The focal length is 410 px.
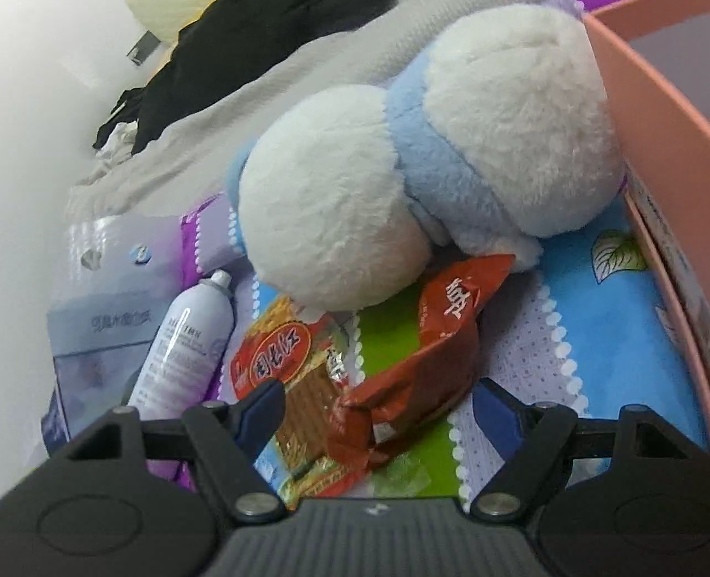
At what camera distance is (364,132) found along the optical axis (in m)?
0.201

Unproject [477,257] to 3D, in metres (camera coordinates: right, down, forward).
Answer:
(0.062, -0.016, 0.203)

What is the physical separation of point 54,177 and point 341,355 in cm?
159.3

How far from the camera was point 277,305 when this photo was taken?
0.297 metres

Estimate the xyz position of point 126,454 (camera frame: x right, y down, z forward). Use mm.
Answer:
(-46, 33, 68)

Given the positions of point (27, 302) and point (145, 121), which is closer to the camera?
point (145, 121)

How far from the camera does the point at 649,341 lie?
146mm

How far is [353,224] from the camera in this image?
8.12 inches

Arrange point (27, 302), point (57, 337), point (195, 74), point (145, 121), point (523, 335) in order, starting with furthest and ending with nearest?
point (27, 302), point (145, 121), point (195, 74), point (57, 337), point (523, 335)

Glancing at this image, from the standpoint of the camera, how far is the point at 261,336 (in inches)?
11.50

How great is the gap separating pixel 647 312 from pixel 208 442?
0.179 meters

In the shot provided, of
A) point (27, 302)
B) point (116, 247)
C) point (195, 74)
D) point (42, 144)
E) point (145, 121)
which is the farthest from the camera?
point (42, 144)

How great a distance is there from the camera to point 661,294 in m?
0.148

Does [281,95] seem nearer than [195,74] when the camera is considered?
Yes

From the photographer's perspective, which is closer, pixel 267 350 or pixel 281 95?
pixel 267 350

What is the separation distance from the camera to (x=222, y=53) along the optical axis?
0.476 metres

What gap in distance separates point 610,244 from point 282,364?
0.709 ft

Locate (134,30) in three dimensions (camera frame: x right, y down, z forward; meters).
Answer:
(-1.006, -1.144, 1.389)

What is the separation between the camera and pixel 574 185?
161mm

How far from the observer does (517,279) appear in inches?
8.27

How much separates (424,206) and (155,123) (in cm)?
54.8

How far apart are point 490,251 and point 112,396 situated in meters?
0.316

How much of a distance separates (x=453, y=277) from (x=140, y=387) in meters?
0.268
